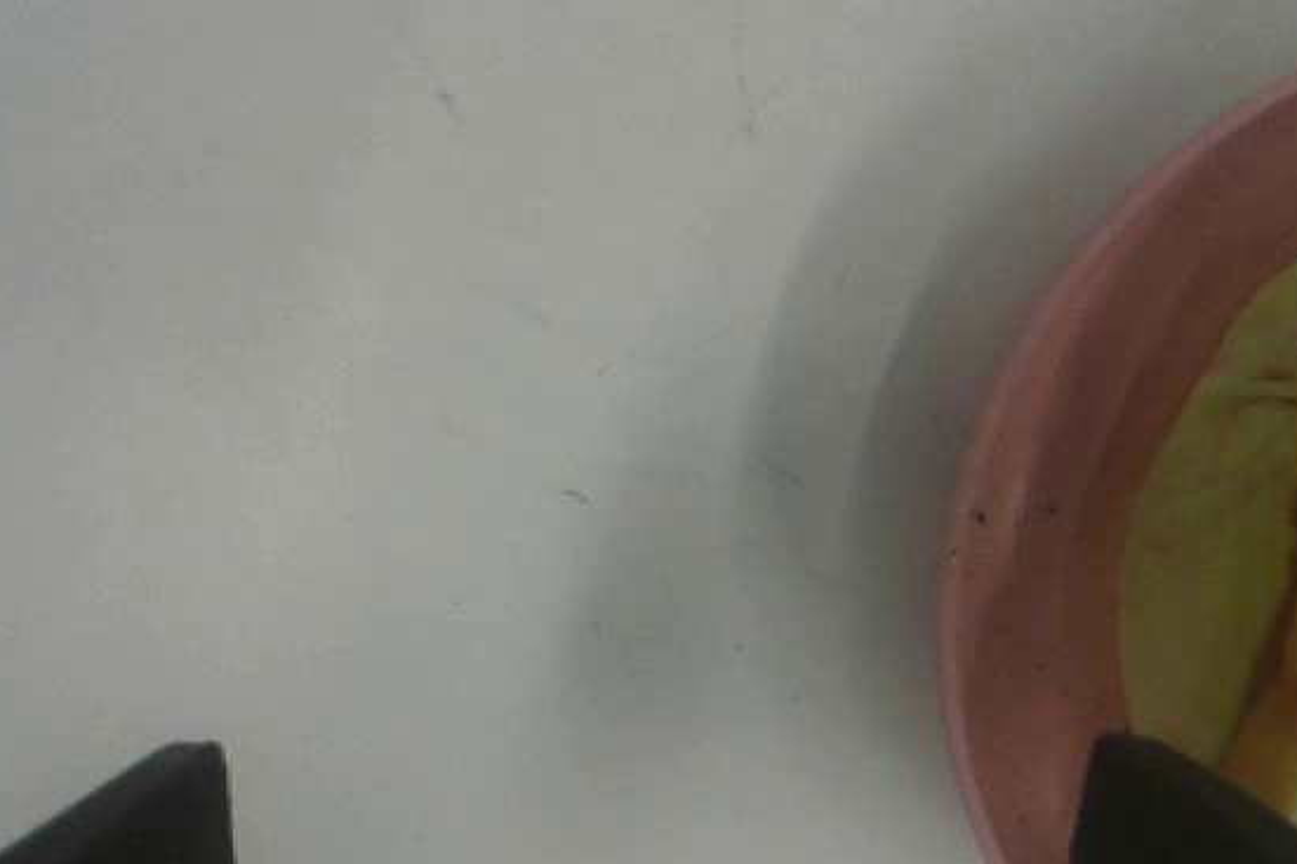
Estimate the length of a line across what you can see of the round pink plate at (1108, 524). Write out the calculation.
Real size ~ 15.3 cm
Endpoints: (983, 843), (1283, 80)
Size in the image = sqrt((1283 - 983)**2 + (843 - 80)**2) = 820 px
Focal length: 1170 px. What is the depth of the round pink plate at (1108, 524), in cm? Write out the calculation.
Depth = focal length * real size / size in the image = 1170 * 15.3 / 820 = 21.8 cm
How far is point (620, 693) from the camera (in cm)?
24.1
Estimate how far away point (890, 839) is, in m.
0.245
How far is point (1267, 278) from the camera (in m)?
0.221
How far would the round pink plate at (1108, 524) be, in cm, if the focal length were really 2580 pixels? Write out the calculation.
Depth = focal length * real size / size in the image = 2580 * 15.3 / 820 = 48.1 cm
